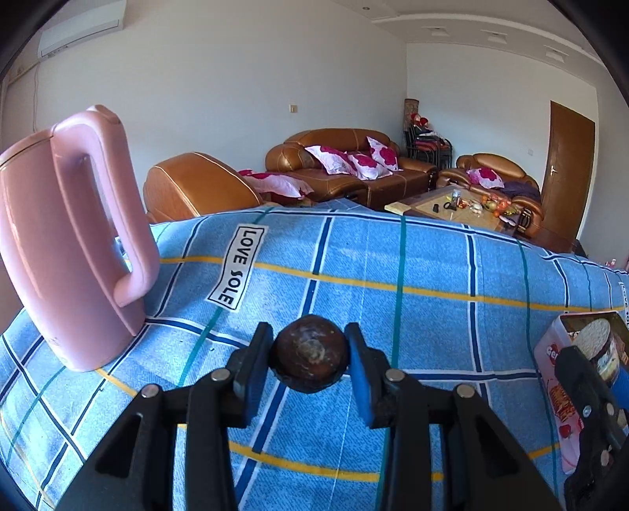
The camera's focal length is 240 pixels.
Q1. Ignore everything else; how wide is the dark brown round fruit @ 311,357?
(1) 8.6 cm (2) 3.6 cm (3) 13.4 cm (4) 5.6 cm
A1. (2) 3.6 cm

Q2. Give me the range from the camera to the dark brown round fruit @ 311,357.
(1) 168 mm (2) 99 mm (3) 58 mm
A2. (2) 99 mm

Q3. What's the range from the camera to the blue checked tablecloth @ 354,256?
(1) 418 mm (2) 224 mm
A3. (2) 224 mm

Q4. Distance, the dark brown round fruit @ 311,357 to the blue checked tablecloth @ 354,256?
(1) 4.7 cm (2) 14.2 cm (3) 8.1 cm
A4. (2) 14.2 cm

